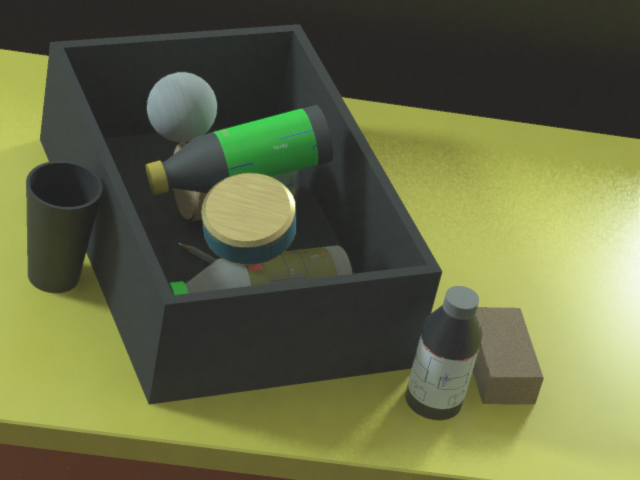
If I'm looking through this camera, how far away is the bottle at (246, 152)? Report lengths in feet.
6.5 feet
camera to the box at (506, 358) distance pls
Report lengths in feet.
6.5 feet
Checking: how far is the ball at (181, 107) from my camera right now? Report lengths in feet.
6.7 feet
Which is at less depth: the cup at (59, 222) or the surface at (560, 85)?
The cup at (59, 222)
distance camera the surface at (279, 236)
Report lengths in feet.
6.3 feet
What's the range from the camera to the surface at (318, 103)? Report lengths in feet.
7.0 feet
is the surface at (218, 46) further away than 20 feet from cam
Yes or no?
No
How far back from the lens is the surface at (333, 236)? Report lengths in feet.
6.9 feet
